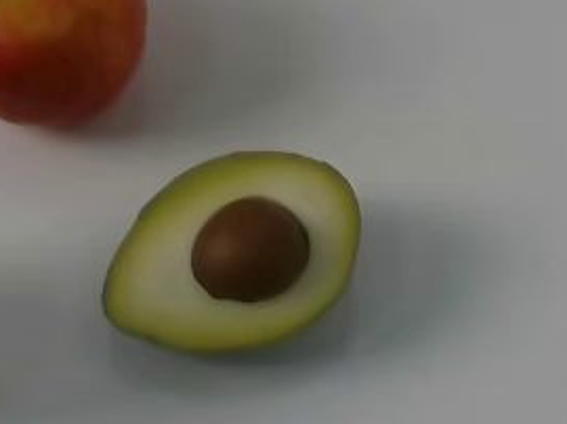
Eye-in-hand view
Determine which object is narrower in real life: the red apple or the brown pit.
The brown pit
Reply with right or left: which side of the brown pit is the red apple on in the image?
Left
To reach the red apple, which vertical direction in the picture must the brown pit travel?
Up
